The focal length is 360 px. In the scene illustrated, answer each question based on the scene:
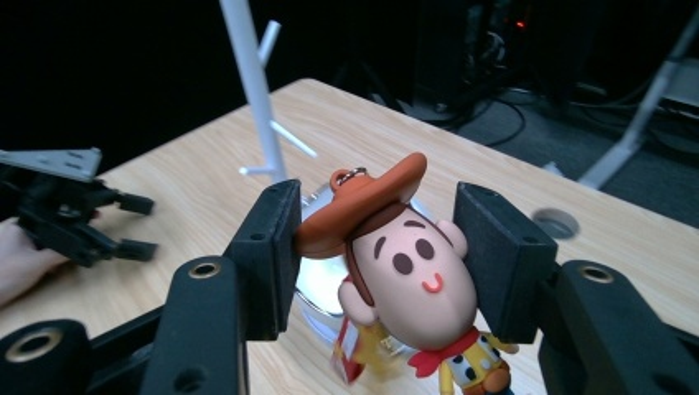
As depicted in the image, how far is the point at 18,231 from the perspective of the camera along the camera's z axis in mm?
354

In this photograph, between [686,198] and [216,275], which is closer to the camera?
[216,275]

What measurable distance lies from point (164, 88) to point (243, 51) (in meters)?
0.66

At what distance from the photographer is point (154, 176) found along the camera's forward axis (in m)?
0.54

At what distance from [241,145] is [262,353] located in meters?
0.36

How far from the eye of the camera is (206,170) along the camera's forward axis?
0.54 m

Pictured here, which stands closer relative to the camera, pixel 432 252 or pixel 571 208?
pixel 432 252

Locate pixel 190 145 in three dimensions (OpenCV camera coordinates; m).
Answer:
(-0.266, -0.087, 0.599)

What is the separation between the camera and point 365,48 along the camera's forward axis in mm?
1525

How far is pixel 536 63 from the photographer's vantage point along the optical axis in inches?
64.96

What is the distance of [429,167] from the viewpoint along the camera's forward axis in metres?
0.50

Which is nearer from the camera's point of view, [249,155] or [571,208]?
[571,208]

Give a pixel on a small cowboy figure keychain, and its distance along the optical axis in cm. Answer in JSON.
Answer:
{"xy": [404, 272], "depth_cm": 8.7}

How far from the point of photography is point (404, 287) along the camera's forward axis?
3.38 inches

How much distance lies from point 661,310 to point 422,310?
0.36 meters

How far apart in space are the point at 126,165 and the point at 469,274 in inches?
24.66

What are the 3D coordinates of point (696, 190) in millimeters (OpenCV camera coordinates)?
(1229, -25, 1260)

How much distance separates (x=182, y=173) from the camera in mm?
542
